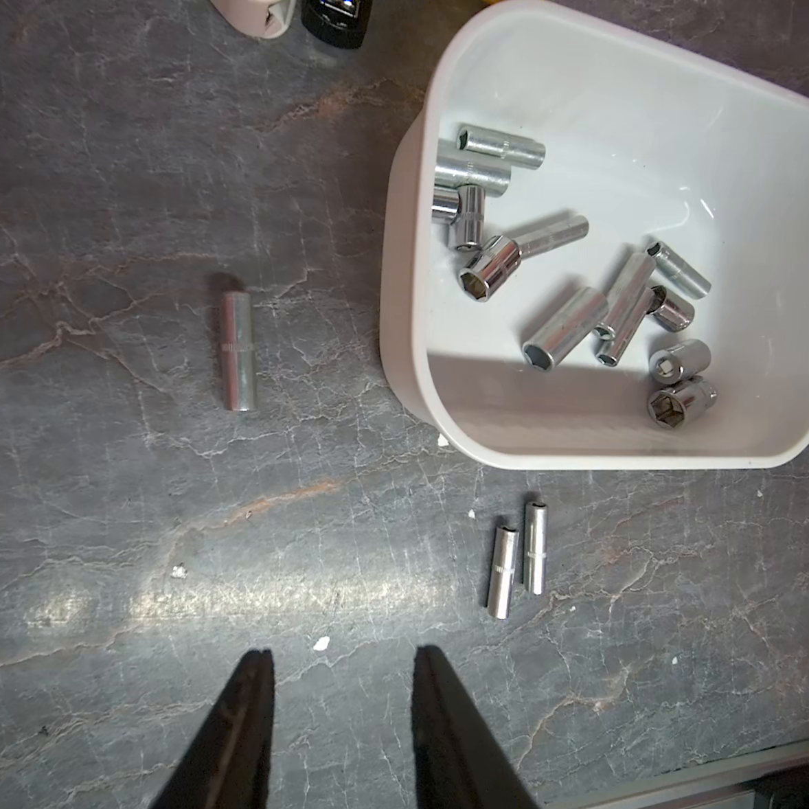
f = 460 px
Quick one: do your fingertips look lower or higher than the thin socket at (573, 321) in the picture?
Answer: lower
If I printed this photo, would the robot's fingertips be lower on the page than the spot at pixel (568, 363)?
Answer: yes
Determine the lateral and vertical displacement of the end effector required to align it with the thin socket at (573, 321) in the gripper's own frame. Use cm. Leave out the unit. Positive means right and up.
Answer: [12.3, 1.6]
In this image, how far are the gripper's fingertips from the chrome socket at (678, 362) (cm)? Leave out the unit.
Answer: 27.5
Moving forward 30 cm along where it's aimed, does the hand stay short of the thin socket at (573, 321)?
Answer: no
